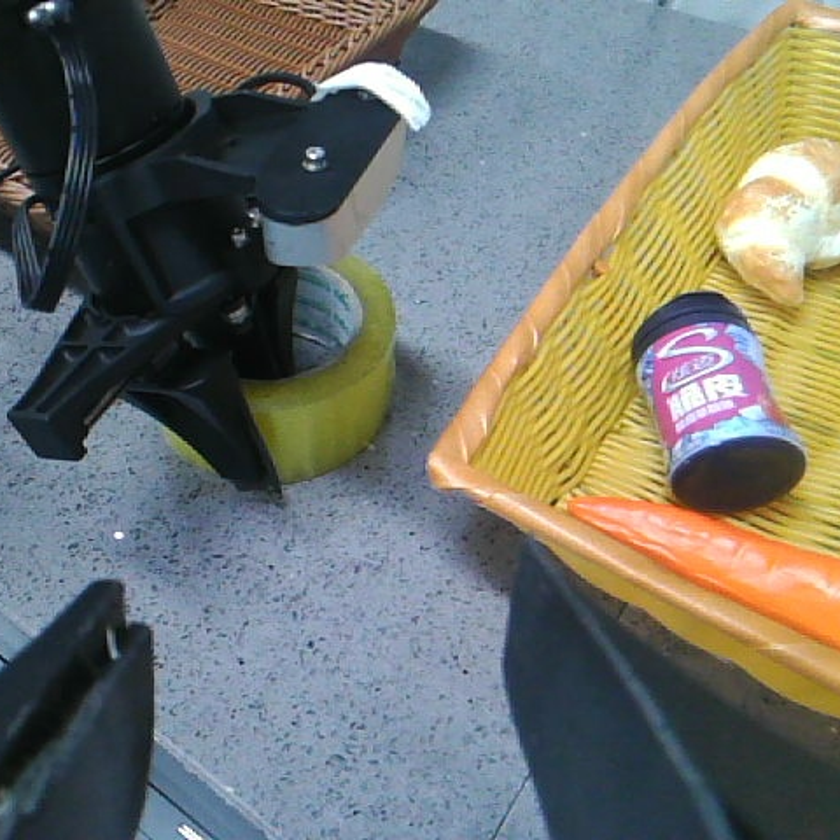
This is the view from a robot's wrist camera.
Is a rightward move in the image the correct choice for getting from the croissant to the tape? no
False or true: from the camera, it is false that the croissant is right of the tape? false
Poking the carrot so it moves toward the image's vertical centre line: left or right side? right
Which direction of camera yaw, left or right, would take the carrot farther from the middle of the image? left
